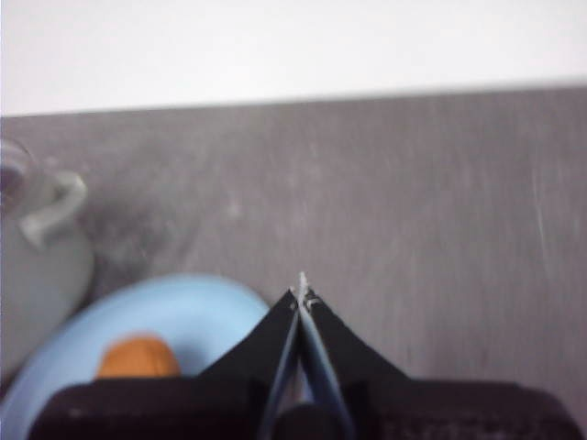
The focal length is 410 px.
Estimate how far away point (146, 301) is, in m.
0.367
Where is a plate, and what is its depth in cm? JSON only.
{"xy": [184, 307], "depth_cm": 36.5}
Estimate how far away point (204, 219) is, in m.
0.486
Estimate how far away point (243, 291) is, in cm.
35.3
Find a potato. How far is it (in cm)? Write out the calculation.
Pixel: (138, 358)
Edge pixels: (103, 357), (173, 354)
Size in pixels = √((173 - 103)² + (357 - 354)²) = 70 px
Real size ≈ 4.6 cm
Distance from the camera = focal length · real size / size in pixels = 410 · 4.6 / 70 = 26.9 cm
